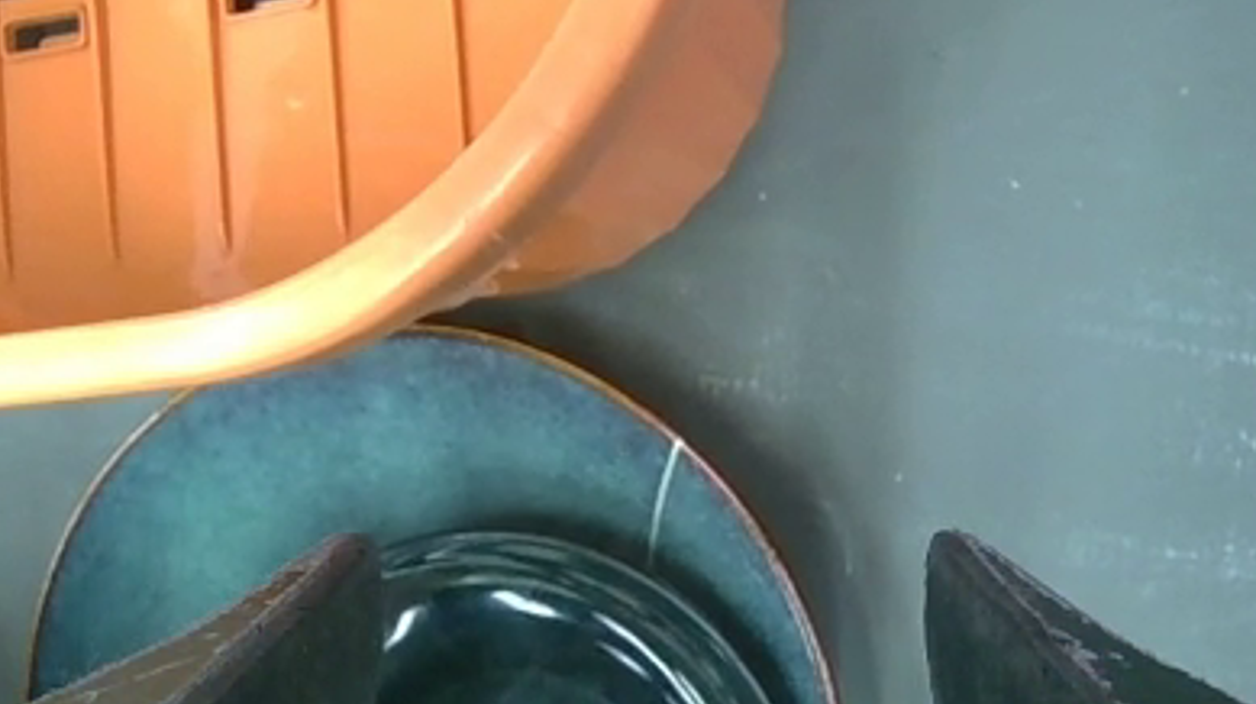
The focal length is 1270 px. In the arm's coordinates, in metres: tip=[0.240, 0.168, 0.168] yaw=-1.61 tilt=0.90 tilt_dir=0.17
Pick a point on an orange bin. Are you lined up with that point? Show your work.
Orange bin: pixel (421, 46)
Going straight down, the gripper lands at: (827, 478)
Error right in the image ≈ -0.092 m
Error up in the image ≈ 0.101 m
Image right, in the arm's axes = (cos(yaw), sin(yaw)) = (cos(-1.61), sin(-1.61)) = (-0.039, -0.999)
Image up, in the arm's axes = (-sin(yaw), cos(yaw)) = (0.999, -0.039)
Move = error right × image right + error up × image up = -0.092 × (-0.039, -0.999) + 0.101 × (0.999, -0.039) = (0.104, 0.088) m
New position = tip + move = (0.240, 0.168) + (0.104, 0.088) = (0.344, 0.256) m
Distance to move = √(0.104² + 0.088²) = 0.136 m
Lined up (within 0.02 m)? 0.136 ≥ 0.02, so no
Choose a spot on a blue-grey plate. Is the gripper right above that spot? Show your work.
Blue-grey plate: pixel (608, 586)
Going straight down, the gripper lands at: (827, 478)
Error right in the image ≈ -0.049 m
Error up in the image ≈ -0.025 m
Image right, in the arm's axes = (cos(yaw), sin(yaw)) = (cos(-1.61), sin(-1.61)) = (-0.039, -0.999)
Image up, in the arm's axes = (-sin(yaw), cos(yaw)) = (0.999, -0.039)
Move = error right × image right + error up × image up = -0.049 × (-0.039, -0.999) + (-0.025) × (0.999, -0.039) = (-0.023, 0.050) m
New position = tip + move = (0.240, 0.168) + (-0.023, 0.050) = (0.217, 0.218) m
Distance to move = √((-0.023)² + 0.050²) = 0.055 m
Lined up (within 0.02 m)? 0.055 ≥ 0.02, so no
